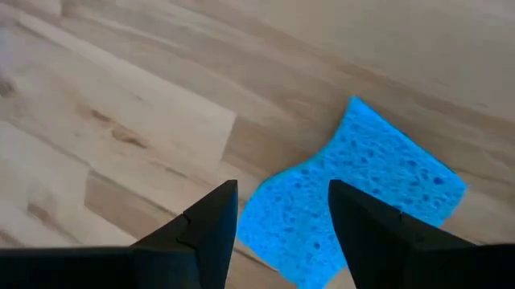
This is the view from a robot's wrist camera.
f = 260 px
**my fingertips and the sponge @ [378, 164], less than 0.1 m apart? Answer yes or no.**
yes

